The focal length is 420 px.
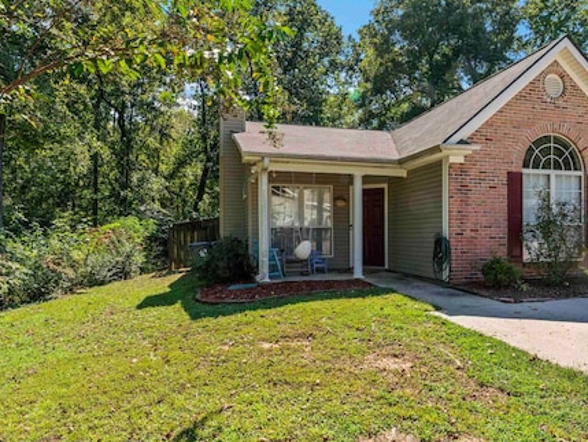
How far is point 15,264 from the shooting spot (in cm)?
1042

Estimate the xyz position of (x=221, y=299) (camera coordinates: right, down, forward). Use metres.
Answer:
(-1.35, 1.50, 8.34)

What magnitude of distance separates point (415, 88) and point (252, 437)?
27099 millimetres

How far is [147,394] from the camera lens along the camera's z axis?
4316 millimetres

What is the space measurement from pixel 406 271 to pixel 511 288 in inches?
126

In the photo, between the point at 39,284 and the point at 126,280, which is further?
the point at 126,280

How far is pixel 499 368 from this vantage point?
4204 mm

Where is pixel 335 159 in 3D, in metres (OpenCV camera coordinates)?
(0.99, -1.43, 9.63)

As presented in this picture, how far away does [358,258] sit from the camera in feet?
33.1

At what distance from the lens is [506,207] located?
29.5ft

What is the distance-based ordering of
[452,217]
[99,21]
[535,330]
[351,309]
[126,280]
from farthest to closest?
[126,280]
[452,217]
[351,309]
[535,330]
[99,21]

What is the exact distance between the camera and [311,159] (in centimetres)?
955

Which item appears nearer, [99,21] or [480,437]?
[480,437]

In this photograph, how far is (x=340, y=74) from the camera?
2815cm

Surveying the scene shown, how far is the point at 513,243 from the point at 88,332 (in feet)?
27.7

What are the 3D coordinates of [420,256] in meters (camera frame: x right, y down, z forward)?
(3.19, 0.87, 10.23)

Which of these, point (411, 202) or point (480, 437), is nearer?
point (480, 437)

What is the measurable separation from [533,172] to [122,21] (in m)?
8.76

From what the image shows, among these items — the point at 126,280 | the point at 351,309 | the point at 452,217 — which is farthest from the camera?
the point at 126,280

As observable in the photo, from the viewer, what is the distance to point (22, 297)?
11.2 m

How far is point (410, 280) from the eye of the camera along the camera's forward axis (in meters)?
9.73

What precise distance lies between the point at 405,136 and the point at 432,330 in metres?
8.38

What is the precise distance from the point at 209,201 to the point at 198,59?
2519cm
